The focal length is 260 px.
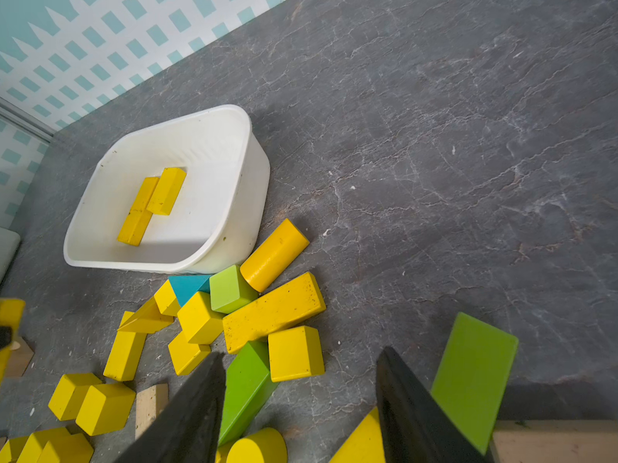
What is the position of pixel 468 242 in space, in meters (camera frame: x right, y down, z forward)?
(0.114, 0.007, 0.193)

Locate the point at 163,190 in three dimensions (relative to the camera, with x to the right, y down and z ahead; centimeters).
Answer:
(-19.1, -5.1, 32.9)

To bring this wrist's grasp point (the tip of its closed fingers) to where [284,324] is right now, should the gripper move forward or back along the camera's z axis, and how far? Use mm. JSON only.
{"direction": "forward", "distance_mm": 112}

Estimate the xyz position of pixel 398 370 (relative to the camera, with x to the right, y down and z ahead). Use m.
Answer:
(0.028, 0.041, 0.086)

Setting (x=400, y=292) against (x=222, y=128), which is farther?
(x=222, y=128)

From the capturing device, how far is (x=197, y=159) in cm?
34.1

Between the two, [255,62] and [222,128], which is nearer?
[222,128]

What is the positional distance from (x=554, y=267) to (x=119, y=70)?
0.793 m

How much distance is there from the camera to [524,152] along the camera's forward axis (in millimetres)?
200

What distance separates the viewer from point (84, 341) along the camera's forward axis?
12.36 inches

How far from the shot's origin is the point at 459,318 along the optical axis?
0.157m

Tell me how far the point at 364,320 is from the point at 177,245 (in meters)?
0.229

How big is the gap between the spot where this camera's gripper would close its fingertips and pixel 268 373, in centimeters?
10.2

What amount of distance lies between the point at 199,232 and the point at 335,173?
0.556 ft

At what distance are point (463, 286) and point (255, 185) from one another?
18.9 cm

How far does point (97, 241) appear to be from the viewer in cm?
32.3

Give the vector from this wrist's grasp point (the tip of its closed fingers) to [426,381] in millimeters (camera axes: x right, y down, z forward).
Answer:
(79, 42, 78)

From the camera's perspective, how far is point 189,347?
0.236 metres

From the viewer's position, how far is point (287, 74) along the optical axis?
1.136 feet

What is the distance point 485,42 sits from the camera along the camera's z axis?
0.246m

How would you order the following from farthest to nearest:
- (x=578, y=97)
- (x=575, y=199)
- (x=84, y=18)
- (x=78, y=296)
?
(x=84, y=18)
(x=78, y=296)
(x=578, y=97)
(x=575, y=199)

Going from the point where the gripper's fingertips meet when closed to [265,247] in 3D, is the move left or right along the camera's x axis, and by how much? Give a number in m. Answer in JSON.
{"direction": "left", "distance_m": 0.034}

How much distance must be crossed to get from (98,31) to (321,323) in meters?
0.683

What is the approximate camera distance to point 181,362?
234mm

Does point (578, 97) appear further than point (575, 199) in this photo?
Yes

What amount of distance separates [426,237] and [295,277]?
0.114 meters

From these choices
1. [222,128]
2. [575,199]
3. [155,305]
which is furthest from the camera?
[222,128]
